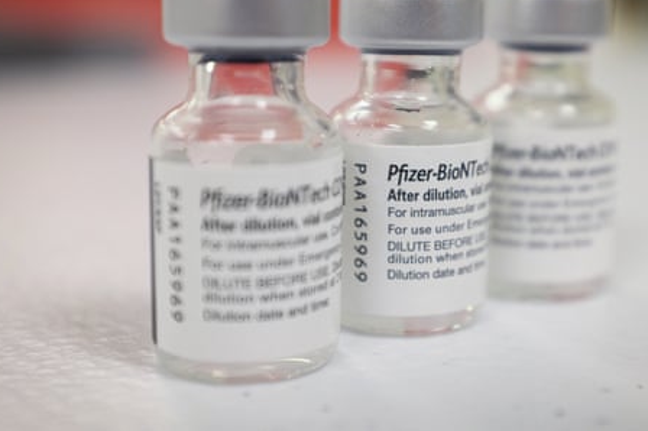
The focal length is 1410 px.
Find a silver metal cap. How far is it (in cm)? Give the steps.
Location: (245, 9)
Opposite edges: (162, 7), (329, 12)
Size in the image = sqrt((329 - 162)**2 + (12 - 7)**2) = 167 px
True size ~ 1.4 cm
Depth = focal length * true size / size in the image = 1410 * 1.4 / 167 = 11.8 cm
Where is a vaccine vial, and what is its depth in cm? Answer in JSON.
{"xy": [246, 182], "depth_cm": 12.0}
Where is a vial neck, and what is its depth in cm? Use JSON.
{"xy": [246, 77], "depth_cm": 12.4}
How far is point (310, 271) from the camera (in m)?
0.123
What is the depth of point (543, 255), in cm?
14.7
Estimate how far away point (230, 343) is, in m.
0.122
